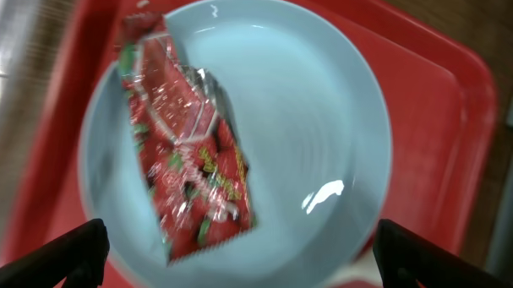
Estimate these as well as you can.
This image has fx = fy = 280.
Robot, how far forward along the gripper's pointing direction is the small light-blue dish @ (291, 72) from your fingertips, in mm? No need to be exact. Spell it out.
one hundred nine millimetres

Robot, how far forward along the gripper's pointing direction is the red wrapper @ (194, 166) from your fingertips, in mm? No need to be exact. Spell it out.
sixty-three millimetres

Gripper aimed at the red wrapper @ (194, 166), within 40 millimetres? Write 1 for yes and 0 for no.
1

In this wrist-cam shot, is the small light-blue dish @ (291, 72) on the left or the right side of the fingers?
right

up or down in the cam view to aim at the small light-blue dish @ (291, 72)
up

